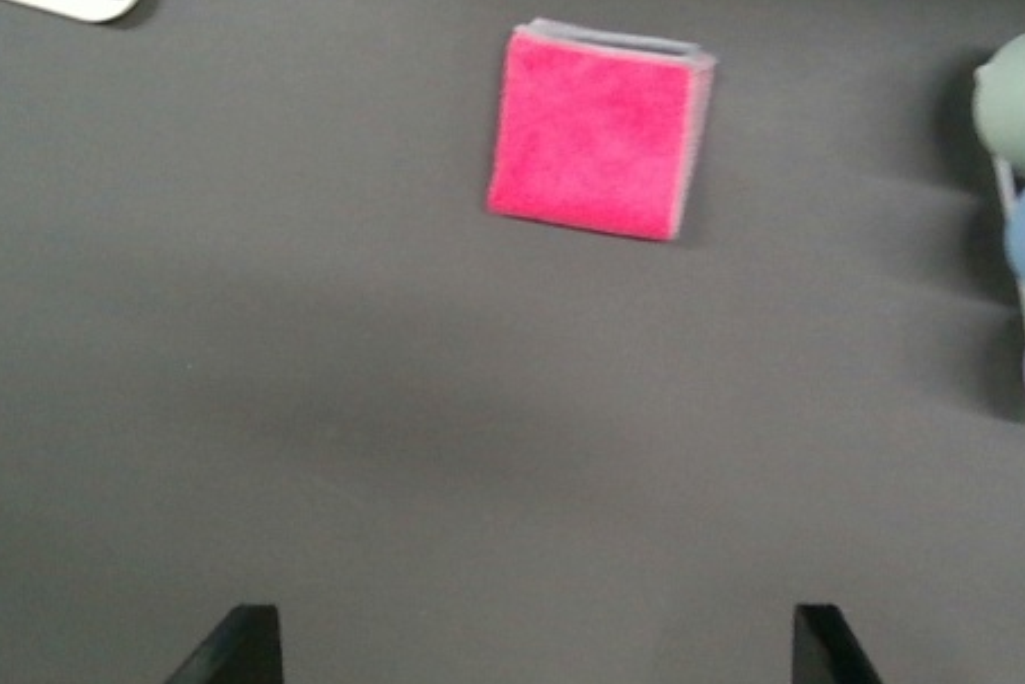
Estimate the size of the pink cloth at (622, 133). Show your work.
Actual size ≈ 12.3 cm
Endpoints: (501, 114), (697, 146)
Size in the image = √((697 − 501)² + (146 − 114)²) = 199 px
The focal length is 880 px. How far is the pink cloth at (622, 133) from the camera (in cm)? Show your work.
Distance from the camera = focal length × actual size ÷ size in the image = 880 × 12.3 ÷ 199 = 54.4 cm
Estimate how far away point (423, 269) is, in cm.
58.4
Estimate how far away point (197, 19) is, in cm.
56.4
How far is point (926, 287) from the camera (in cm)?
55.7
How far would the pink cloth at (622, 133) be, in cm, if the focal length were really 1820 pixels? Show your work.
Distance from the camera = focal length × actual size ÷ size in the image = 1820 × 12.3 ÷ 199 = 112.5 cm
